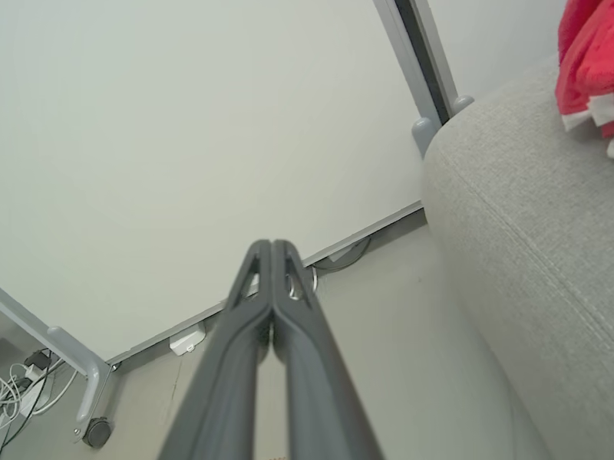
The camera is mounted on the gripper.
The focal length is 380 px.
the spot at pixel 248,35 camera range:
0.60 meters
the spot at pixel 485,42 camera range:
0.66 meters
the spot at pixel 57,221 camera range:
0.72 meters
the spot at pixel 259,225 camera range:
0.79 meters
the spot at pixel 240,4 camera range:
0.58 meters
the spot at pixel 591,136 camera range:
0.29 meters
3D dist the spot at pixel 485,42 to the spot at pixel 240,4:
0.42 meters
